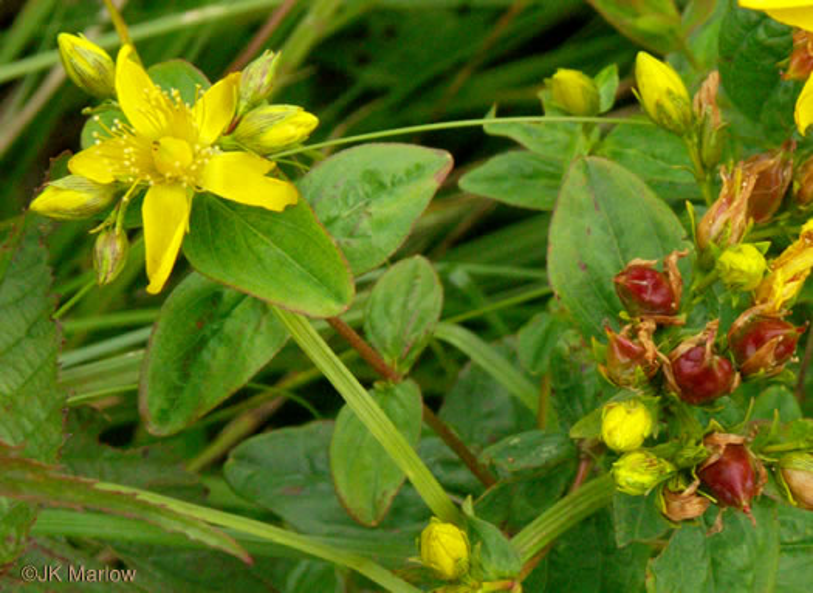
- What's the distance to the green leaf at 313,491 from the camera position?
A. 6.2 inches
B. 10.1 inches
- A.
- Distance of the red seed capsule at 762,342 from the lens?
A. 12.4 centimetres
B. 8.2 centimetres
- A.
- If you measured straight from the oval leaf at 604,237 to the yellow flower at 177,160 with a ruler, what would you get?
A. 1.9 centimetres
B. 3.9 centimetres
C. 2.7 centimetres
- B.
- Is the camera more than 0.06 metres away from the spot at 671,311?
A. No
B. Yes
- B.
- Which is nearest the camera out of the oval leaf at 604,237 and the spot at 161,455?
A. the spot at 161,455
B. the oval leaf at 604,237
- B.
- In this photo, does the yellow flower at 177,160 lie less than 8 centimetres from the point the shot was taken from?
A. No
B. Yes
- A.
